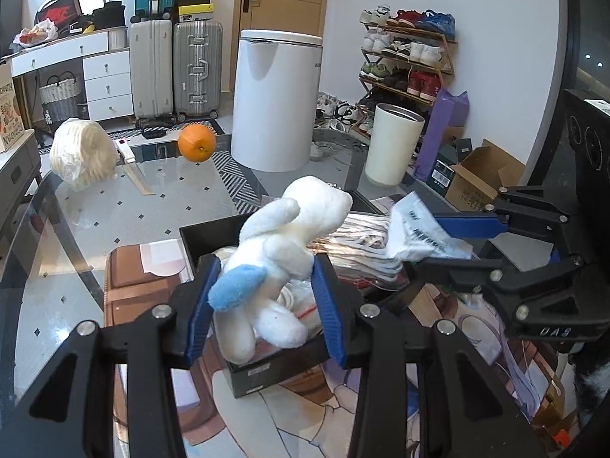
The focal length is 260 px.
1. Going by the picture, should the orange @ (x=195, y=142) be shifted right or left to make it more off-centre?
Left
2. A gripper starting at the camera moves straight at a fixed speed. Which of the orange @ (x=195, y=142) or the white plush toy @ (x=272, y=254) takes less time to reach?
The white plush toy
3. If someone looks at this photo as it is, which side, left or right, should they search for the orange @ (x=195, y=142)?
Left
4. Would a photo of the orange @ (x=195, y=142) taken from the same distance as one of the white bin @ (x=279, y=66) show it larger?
No
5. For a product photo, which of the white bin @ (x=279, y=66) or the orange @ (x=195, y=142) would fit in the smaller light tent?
The orange
